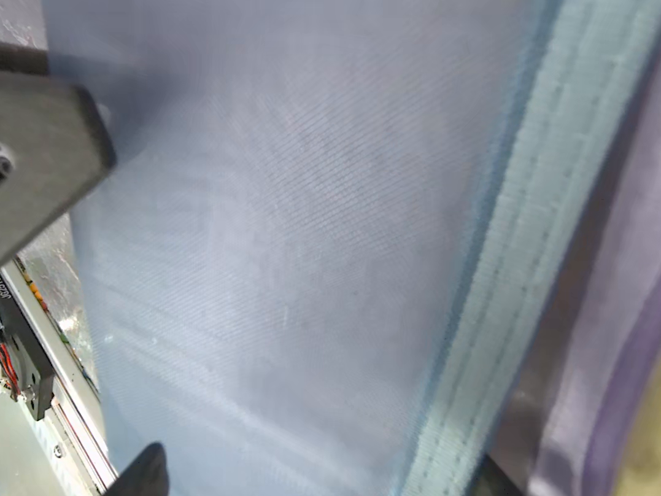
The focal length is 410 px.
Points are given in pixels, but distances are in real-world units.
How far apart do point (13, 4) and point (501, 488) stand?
10.80 inches

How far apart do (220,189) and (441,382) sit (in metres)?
0.07

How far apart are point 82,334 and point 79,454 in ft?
0.40

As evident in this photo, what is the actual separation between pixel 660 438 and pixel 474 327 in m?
0.04

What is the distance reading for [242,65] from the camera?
0.278 feet

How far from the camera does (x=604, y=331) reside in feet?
0.27

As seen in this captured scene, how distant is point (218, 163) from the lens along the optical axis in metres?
0.10

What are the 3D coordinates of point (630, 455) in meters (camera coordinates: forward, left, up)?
(0.082, -0.056, -0.036)

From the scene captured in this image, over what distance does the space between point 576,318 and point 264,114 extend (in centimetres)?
7.3

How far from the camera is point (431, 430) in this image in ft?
0.34

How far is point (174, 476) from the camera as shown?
0.19m

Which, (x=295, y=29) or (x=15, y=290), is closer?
(x=295, y=29)

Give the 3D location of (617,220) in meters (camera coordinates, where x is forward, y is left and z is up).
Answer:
(0.074, -0.049, 0.005)

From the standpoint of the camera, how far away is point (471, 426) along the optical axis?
0.09 metres

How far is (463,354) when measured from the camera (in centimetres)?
9.2

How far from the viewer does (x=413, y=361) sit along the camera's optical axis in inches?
4.08

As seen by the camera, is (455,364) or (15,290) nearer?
(455,364)

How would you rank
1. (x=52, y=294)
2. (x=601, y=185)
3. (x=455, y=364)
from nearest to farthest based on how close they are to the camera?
(x=601, y=185)
(x=455, y=364)
(x=52, y=294)

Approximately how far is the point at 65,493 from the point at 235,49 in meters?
0.41

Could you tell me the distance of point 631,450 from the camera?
0.08 meters

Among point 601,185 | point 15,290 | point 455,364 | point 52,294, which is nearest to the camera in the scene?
point 601,185

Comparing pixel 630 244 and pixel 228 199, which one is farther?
pixel 228 199

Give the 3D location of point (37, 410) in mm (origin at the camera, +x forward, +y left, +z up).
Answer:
(320, 235, -121)
